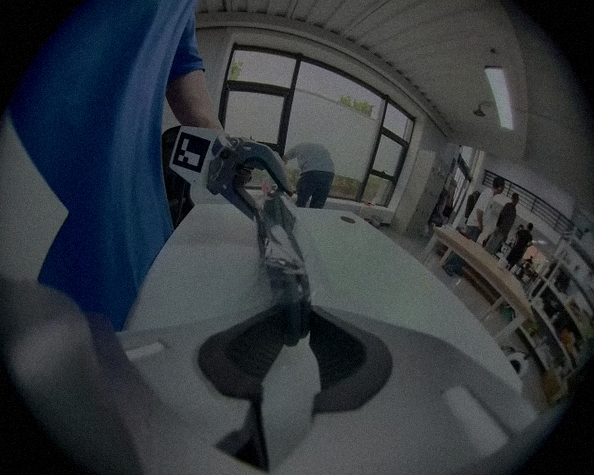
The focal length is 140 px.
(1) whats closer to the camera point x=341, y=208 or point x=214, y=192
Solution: point x=214, y=192
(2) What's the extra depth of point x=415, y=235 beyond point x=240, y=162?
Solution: approximately 254 centimetres
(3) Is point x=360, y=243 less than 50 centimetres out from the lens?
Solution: yes
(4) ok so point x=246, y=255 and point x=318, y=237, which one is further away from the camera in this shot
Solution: point x=318, y=237
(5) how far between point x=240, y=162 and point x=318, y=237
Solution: approximately 23 centimetres
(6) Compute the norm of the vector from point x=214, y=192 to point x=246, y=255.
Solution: approximately 12 centimetres
